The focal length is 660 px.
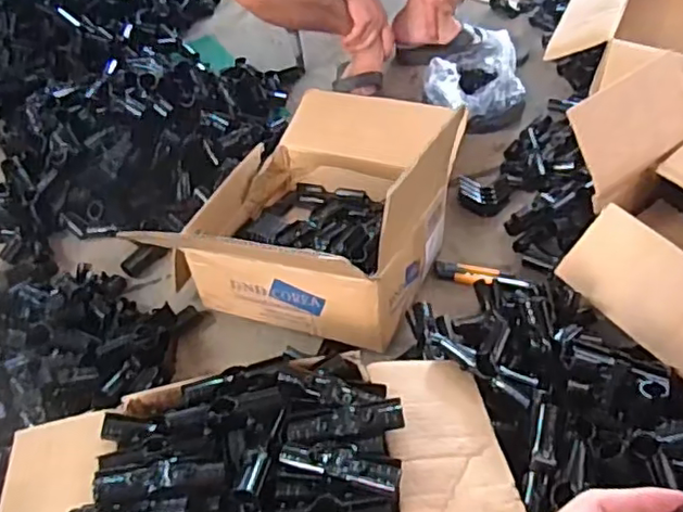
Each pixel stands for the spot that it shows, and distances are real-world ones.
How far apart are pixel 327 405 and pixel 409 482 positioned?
128mm

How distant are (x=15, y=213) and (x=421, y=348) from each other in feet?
2.58

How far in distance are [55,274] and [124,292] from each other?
4.62 inches

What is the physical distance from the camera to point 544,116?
52.14 inches

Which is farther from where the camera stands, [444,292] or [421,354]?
[444,292]

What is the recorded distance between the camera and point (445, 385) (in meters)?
0.83

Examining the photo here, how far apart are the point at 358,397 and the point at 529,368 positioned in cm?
23.9

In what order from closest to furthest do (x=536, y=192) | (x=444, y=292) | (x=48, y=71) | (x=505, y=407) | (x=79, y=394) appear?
1. (x=505, y=407)
2. (x=79, y=394)
3. (x=444, y=292)
4. (x=536, y=192)
5. (x=48, y=71)

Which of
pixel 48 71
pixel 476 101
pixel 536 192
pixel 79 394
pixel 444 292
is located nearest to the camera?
pixel 79 394

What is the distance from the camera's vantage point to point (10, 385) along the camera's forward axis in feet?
2.96

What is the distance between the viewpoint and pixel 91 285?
3.529 ft

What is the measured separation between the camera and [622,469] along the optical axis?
2.408 ft

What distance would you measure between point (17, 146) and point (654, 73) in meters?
1.22

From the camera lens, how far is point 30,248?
1.19 m

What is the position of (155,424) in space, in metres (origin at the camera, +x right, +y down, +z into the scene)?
(-0.220, 0.200, 0.787)

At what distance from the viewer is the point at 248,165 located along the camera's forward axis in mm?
1119

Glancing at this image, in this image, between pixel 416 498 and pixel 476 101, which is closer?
pixel 416 498

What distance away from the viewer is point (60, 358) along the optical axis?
37.28 inches

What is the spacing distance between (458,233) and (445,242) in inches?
1.12

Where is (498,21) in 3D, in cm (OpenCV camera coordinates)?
(38.3, -57.1, 160.5)

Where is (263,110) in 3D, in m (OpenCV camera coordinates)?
(-0.164, -0.306, 1.388)

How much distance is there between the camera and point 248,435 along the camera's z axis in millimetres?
760

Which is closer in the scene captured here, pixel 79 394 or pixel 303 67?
pixel 79 394
